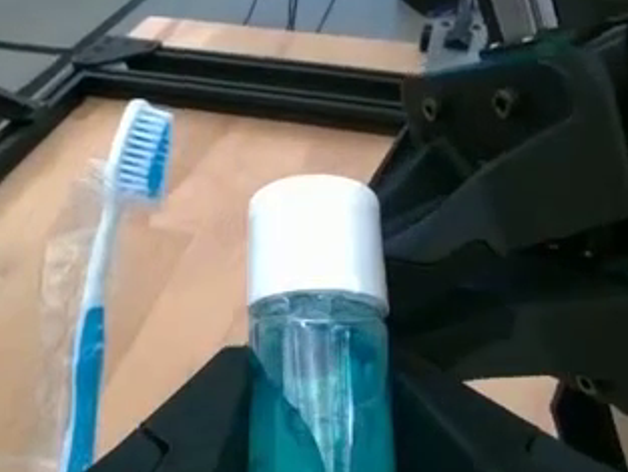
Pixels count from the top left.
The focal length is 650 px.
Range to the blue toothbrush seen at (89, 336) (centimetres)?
19.2 centimetres.
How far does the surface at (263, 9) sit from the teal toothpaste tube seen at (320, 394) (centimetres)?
Estimated: 308.0 centimetres.
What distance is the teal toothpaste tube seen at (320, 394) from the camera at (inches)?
I'd estimate 3.5 inches.
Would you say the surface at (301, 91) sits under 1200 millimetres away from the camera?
yes
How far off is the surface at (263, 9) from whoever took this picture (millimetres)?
Somewhere near 2974 millimetres.
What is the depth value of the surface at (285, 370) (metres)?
Depth: 0.090 metres.
